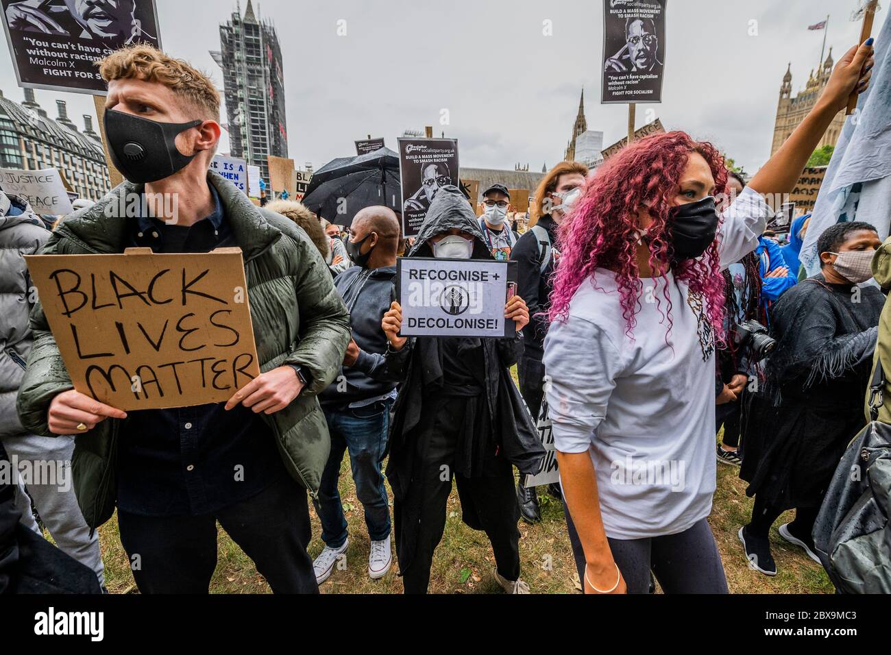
Please estimate how far the woman with pink curly hair at (656, 344) lies from the black umbrella at (355, 186).
Estimated: 264.1 centimetres.
How wide must the gripper open to fit around the black face mask at (144, 146)?
Around 19.4 centimetres, I'd say.
Between the black face mask at (144, 146) and the black umbrella, which is nearer the lens?
It's the black face mask.
camera to the woman with pink curly hair at (656, 344) distance pls
96.4 centimetres, roughly.
